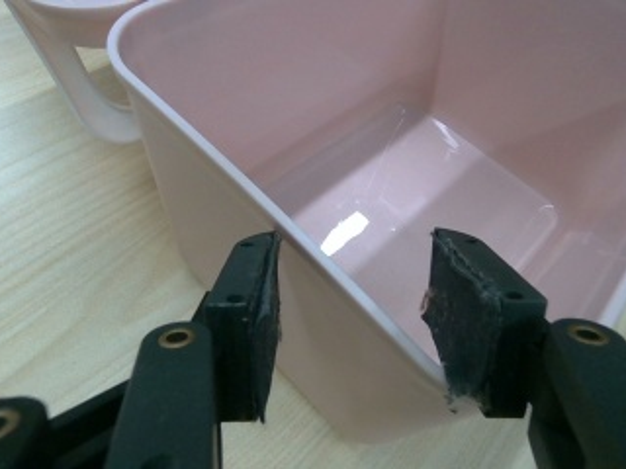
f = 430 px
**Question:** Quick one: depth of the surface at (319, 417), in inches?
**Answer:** 8

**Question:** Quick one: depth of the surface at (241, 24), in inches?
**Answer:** 7

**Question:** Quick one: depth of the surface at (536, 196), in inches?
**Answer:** 11

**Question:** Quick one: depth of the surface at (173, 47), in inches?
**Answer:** 7

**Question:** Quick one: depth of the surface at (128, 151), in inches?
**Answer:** 10

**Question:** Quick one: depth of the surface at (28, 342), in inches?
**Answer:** 8

